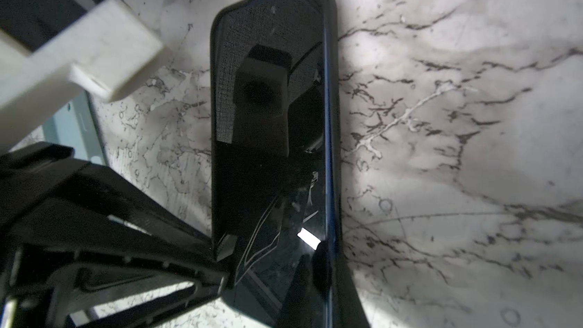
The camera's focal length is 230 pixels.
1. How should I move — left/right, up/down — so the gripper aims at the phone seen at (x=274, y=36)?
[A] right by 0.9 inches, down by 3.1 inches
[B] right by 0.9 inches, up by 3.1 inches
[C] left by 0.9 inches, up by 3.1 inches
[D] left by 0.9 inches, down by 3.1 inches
C
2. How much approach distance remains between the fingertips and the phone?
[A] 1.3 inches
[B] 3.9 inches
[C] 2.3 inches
C
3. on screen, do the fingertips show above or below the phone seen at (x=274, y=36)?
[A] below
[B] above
A
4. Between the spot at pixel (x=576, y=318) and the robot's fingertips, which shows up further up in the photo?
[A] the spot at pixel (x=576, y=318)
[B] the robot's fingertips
B
